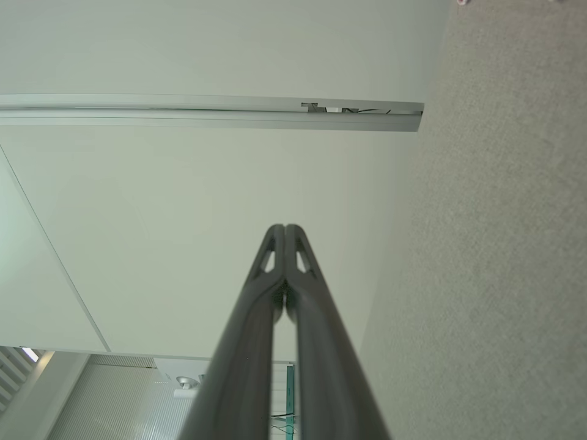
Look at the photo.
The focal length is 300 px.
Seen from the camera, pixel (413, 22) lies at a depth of 542 millimeters.
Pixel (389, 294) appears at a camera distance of 443 millimeters.
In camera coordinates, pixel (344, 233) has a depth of 838 millimeters.
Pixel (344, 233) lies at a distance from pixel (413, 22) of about 503 millimeters.
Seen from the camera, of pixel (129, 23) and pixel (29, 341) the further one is pixel (29, 341).
